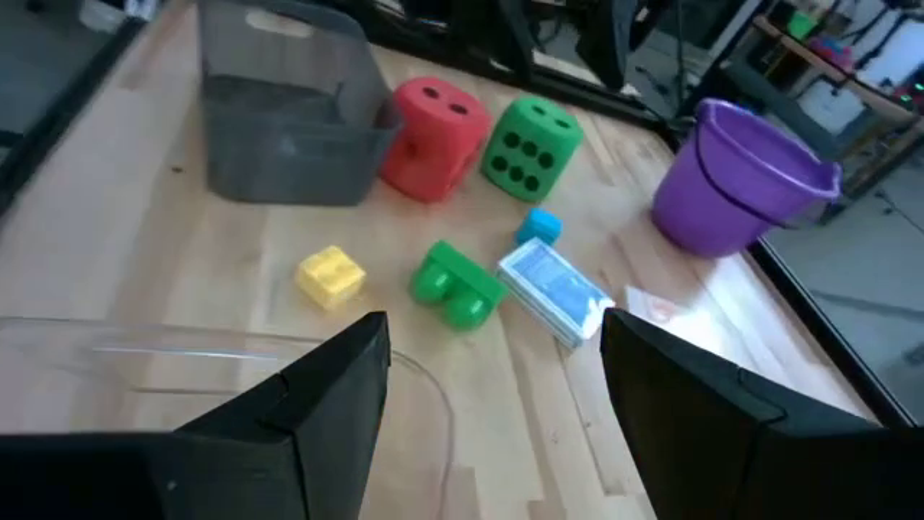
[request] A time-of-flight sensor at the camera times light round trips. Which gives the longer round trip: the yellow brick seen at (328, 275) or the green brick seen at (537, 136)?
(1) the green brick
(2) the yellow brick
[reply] 1
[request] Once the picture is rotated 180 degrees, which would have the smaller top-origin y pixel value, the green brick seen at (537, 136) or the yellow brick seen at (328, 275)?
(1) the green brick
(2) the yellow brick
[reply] 2
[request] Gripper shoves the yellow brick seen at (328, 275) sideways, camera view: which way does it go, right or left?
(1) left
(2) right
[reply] 1
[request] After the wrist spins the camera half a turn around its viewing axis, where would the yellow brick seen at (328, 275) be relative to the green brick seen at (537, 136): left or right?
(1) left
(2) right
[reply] 2
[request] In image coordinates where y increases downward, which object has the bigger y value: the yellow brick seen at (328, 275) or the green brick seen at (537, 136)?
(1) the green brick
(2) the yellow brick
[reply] 2
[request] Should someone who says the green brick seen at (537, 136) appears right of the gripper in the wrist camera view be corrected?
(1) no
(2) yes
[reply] 1
